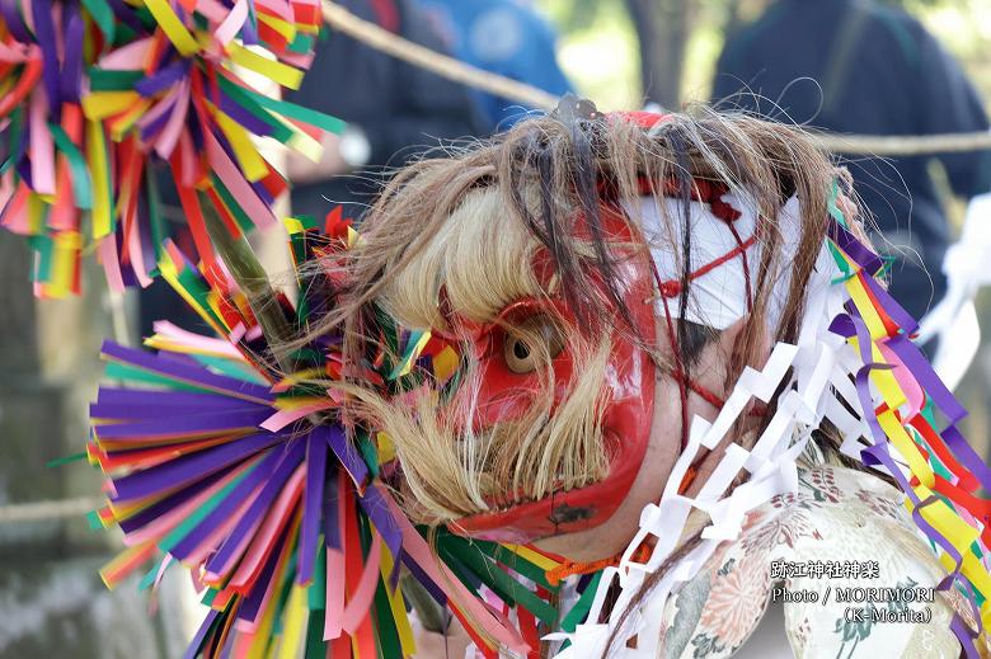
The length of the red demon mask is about 0.2 m.
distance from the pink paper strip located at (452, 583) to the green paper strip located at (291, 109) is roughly 0.4 m
